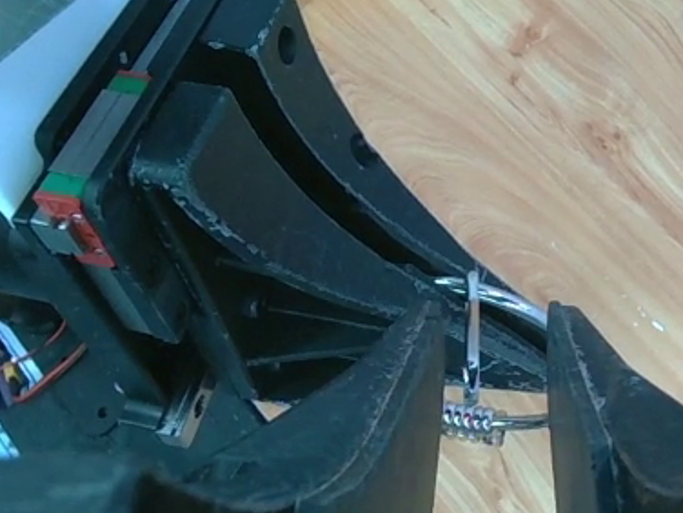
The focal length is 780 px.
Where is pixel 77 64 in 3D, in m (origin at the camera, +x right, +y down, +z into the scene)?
(-0.045, -0.034, 0.145)

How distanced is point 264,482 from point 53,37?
0.094 metres

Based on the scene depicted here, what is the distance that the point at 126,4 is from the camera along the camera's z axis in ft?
0.508

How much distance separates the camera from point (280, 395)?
21.1 centimetres

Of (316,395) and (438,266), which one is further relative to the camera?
(438,266)

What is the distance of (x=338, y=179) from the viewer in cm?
17.0

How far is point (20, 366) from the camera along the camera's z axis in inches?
20.44

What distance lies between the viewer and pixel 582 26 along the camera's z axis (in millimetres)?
505

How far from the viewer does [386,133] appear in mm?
514

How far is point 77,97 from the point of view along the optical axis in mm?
143

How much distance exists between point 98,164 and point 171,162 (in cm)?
1.1

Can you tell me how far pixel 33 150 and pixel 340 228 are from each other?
0.060 m

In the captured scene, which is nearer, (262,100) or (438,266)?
(262,100)

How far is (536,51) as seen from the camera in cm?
50.7

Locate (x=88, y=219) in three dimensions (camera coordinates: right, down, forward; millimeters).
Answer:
(-40, -6, 136)

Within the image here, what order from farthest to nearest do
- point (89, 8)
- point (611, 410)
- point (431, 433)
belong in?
point (89, 8), point (431, 433), point (611, 410)

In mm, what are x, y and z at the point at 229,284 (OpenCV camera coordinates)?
(-22, 6, 171)

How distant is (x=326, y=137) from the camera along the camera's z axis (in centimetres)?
16.9

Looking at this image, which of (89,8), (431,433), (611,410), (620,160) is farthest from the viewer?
(620,160)

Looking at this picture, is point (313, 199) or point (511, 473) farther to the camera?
point (511, 473)

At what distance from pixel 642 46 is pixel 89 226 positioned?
1.480ft

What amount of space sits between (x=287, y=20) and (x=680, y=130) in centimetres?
39.2

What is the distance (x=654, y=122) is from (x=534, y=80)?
0.276ft
